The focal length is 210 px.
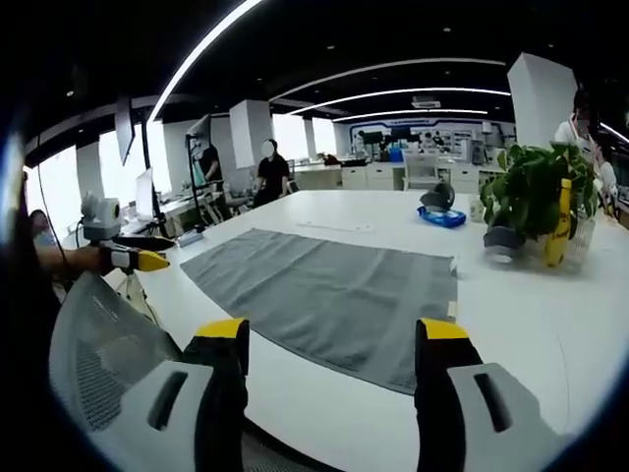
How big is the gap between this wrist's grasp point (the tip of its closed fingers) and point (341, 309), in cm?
21.6

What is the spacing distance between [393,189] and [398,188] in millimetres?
113

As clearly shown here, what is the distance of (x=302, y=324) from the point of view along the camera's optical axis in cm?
30.0

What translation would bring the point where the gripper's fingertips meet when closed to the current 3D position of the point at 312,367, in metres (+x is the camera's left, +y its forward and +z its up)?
(0.030, 0.098, -0.124)

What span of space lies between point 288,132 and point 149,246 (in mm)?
5973

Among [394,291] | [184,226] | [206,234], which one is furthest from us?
[184,226]

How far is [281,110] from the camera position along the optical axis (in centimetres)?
514.5

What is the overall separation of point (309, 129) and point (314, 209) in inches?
220.03

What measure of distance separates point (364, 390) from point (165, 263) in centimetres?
30.0

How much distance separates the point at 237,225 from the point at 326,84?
15.020 ft

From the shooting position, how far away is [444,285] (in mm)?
337

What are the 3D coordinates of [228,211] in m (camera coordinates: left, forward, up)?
(1.361, 2.655, 0.235)

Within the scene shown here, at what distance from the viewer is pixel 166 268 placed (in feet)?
1.70

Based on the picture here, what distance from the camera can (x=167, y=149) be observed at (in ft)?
11.06

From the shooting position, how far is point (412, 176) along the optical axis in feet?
8.60

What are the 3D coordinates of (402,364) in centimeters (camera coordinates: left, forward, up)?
(-9.6, 20.9, -17.1)

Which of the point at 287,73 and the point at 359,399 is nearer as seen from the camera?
the point at 359,399

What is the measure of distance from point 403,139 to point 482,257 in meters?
5.75

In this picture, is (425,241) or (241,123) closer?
(425,241)

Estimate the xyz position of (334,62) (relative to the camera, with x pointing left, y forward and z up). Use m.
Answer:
(-0.149, 2.937, 3.080)

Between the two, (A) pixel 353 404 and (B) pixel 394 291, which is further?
(B) pixel 394 291

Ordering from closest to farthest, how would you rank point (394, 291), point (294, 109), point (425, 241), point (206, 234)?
point (394, 291) < point (425, 241) < point (206, 234) < point (294, 109)

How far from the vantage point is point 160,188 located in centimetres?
335.3

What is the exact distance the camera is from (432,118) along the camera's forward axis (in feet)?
16.52

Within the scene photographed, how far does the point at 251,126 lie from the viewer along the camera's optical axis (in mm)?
3990

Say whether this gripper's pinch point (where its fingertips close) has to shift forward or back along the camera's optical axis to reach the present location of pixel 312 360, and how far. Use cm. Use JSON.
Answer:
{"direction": "forward", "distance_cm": 10.8}

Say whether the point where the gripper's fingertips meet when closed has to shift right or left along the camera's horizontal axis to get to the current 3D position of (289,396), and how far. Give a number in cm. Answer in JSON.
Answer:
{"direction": "left", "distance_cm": 5.5}
